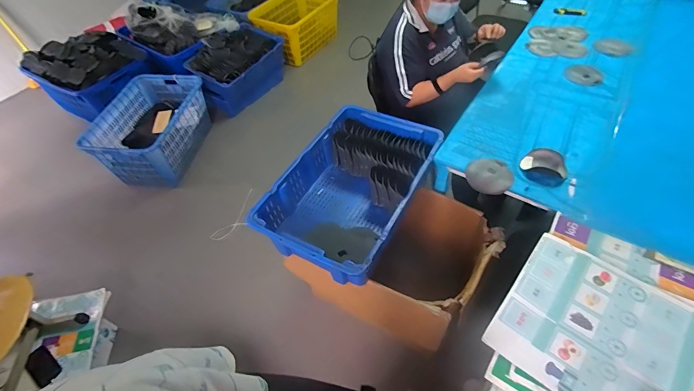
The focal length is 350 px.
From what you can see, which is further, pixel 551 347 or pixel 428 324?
pixel 428 324

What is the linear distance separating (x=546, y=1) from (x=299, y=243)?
203.4 centimetres

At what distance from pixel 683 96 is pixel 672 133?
0.327 metres

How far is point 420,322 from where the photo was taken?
131.1 centimetres

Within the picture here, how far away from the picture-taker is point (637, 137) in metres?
1.304

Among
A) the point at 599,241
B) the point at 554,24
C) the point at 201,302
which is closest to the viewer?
the point at 599,241

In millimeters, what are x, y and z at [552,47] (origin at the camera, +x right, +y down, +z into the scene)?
(998, -717, 1701)

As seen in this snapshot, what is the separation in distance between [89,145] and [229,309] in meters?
1.306

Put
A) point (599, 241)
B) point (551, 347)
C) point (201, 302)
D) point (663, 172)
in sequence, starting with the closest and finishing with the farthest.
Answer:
point (551, 347), point (599, 241), point (663, 172), point (201, 302)

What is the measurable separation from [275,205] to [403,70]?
0.809 metres

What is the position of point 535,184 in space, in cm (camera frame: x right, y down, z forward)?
(62.0, -3.6, 115.2)

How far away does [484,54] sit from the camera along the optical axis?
1.484 m

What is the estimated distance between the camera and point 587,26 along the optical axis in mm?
1841

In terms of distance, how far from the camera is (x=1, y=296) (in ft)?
4.140

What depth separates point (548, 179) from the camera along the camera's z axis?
1.161m

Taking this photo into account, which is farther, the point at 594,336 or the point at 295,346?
the point at 295,346

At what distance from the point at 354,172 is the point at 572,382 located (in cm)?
92.1

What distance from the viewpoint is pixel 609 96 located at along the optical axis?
1.471 metres

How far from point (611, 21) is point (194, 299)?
9.287 feet

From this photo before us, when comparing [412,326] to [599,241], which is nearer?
[599,241]

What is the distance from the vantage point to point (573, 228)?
105.2cm

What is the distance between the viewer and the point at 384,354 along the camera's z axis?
137.9 centimetres

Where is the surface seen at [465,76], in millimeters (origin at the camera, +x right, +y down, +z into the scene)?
(495, -495, 1459)
